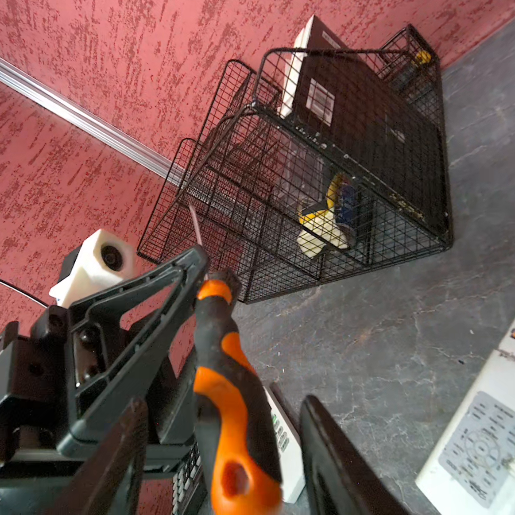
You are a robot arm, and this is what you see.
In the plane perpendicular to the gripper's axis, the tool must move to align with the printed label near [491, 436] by 190 millimetres right and 117 millimetres down.
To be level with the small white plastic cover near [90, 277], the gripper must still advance 110 millimetres.
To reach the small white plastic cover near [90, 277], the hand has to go left.
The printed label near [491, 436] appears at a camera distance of 206 millimetres.
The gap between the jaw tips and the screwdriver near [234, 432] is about 13 millimetres.
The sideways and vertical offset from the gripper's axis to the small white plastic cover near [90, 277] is 85 millimetres left and 24 millimetres down.
